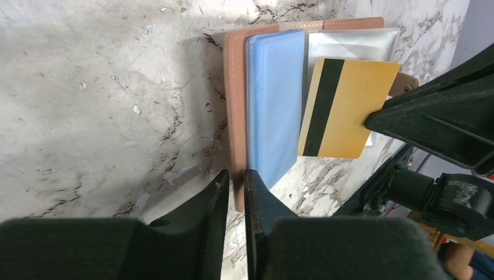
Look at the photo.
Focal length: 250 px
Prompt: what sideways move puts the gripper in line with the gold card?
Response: Probably 0.080 m to the right.

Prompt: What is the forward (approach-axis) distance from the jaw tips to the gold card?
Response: The gold card is 0.053 m ahead.

